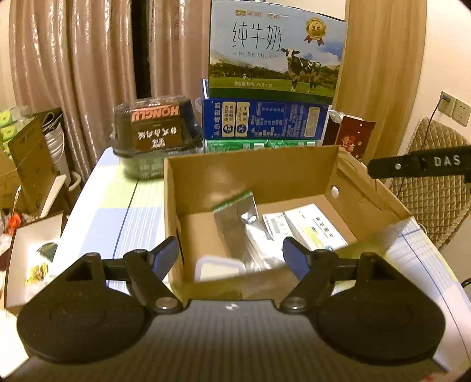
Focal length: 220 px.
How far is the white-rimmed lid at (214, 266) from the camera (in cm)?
35.9
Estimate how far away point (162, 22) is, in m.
1.07
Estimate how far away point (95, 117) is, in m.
1.31
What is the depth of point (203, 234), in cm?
39.8
